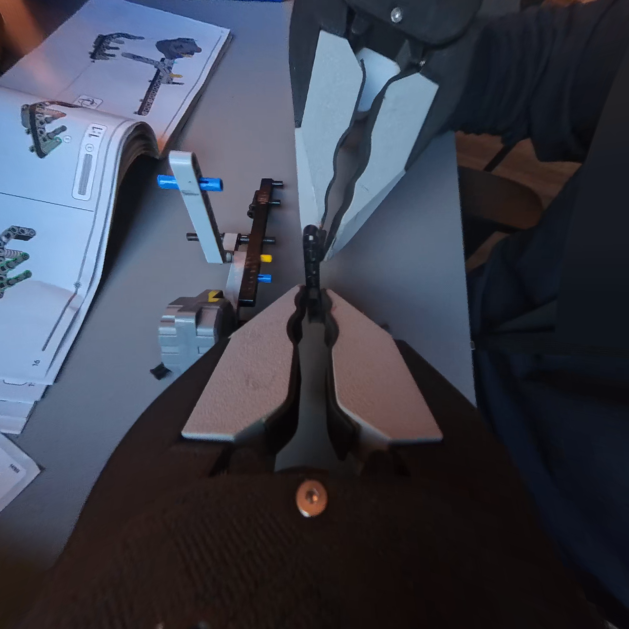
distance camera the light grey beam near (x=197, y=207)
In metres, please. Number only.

0.111

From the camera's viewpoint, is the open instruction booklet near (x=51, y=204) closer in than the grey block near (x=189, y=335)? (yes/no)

No

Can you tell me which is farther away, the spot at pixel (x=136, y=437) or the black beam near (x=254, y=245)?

black beam near (x=254, y=245)

